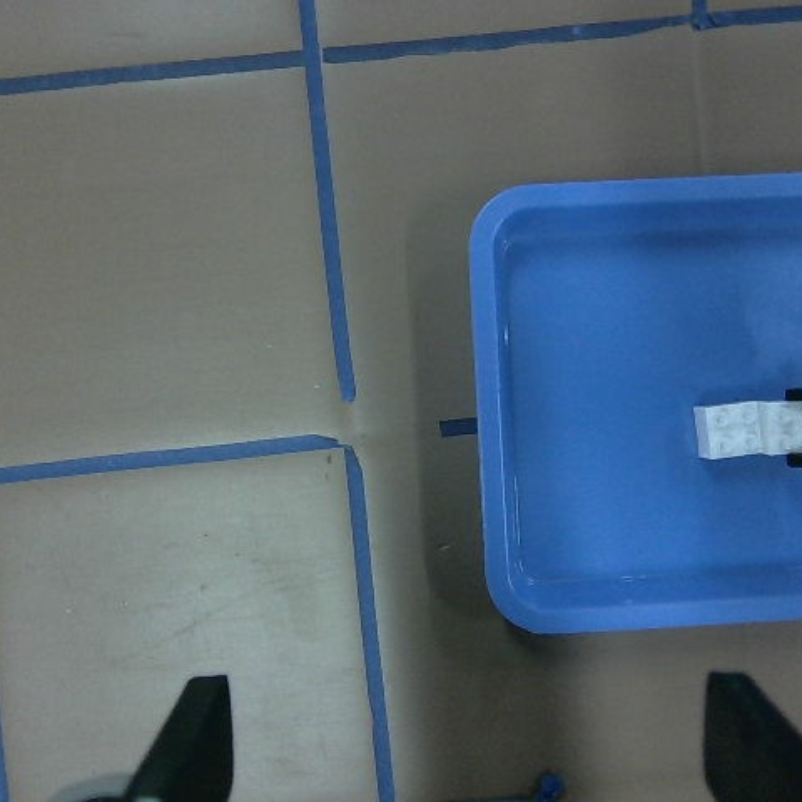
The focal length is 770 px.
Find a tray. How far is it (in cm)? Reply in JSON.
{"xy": [632, 301], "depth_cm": 48.8}
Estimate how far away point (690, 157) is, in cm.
49.0
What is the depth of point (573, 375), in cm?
48.8
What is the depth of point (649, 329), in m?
0.489
